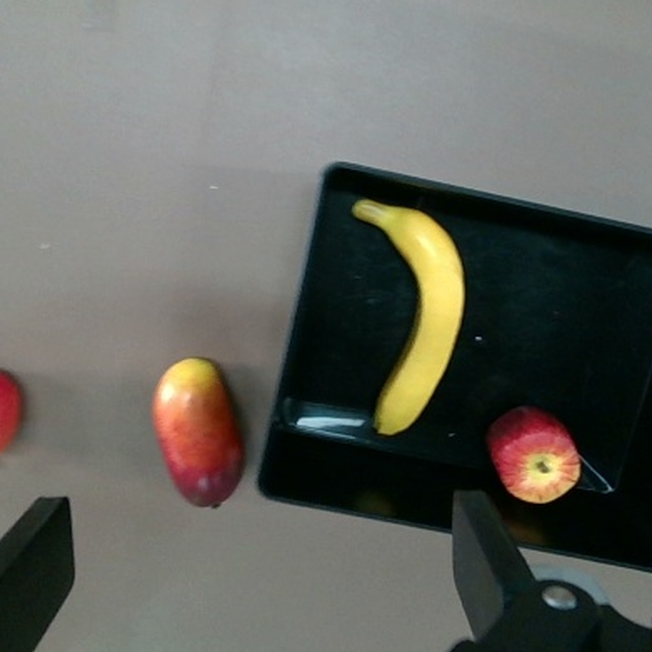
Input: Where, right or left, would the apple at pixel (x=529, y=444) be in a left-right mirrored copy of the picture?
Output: left
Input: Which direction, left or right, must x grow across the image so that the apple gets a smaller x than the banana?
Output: left
